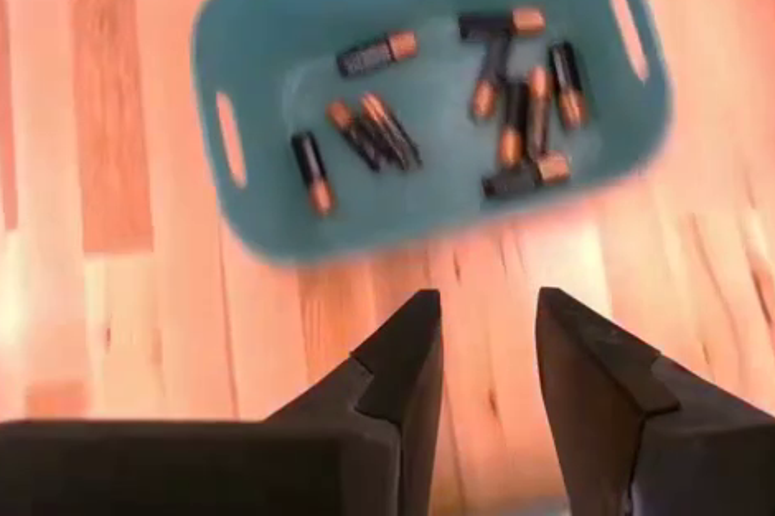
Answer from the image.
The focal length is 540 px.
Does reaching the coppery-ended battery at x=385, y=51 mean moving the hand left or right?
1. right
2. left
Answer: 2
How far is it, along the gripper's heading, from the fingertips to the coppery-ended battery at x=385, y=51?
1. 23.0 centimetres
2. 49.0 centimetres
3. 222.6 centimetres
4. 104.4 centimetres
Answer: 1
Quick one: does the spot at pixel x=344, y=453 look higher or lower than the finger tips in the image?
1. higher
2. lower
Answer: 2
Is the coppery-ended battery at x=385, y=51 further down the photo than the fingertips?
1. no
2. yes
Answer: 1
